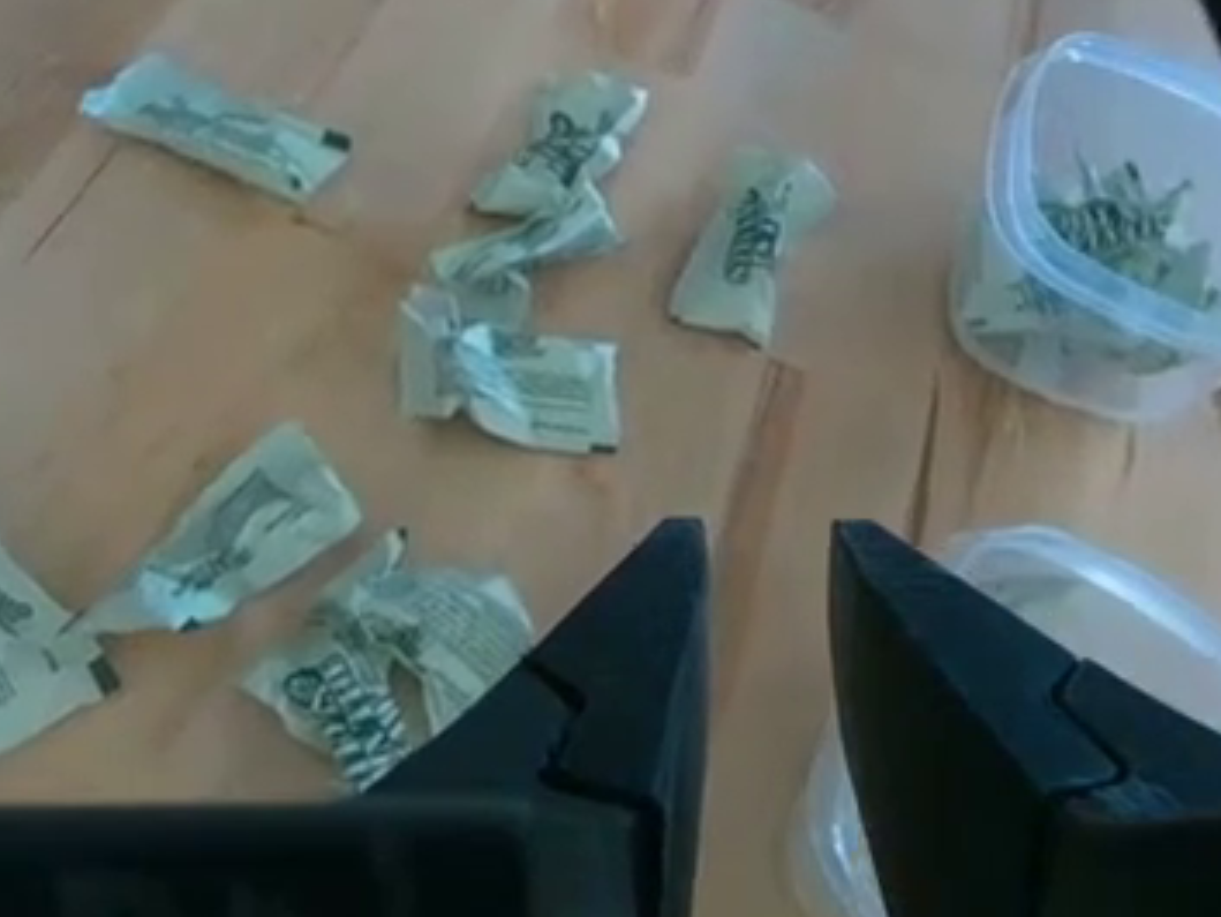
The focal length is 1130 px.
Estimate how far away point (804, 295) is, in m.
0.30
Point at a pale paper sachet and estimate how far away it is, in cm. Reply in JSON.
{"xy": [164, 105], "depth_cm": 27.3}
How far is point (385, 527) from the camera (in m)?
0.24
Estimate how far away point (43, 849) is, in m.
0.04
